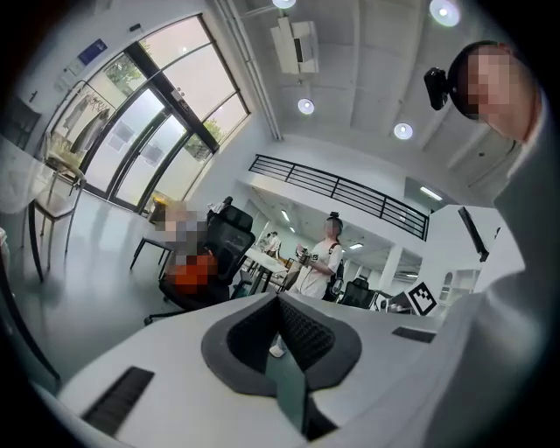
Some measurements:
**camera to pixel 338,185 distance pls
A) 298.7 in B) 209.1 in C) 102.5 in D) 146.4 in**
D)

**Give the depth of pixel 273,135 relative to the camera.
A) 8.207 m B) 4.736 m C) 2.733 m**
B)

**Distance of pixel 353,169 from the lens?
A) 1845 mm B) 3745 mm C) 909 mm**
B)

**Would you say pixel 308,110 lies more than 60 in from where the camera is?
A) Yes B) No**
A)

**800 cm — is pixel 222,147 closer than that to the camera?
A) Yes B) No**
A)

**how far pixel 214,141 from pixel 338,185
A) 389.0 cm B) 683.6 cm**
A)

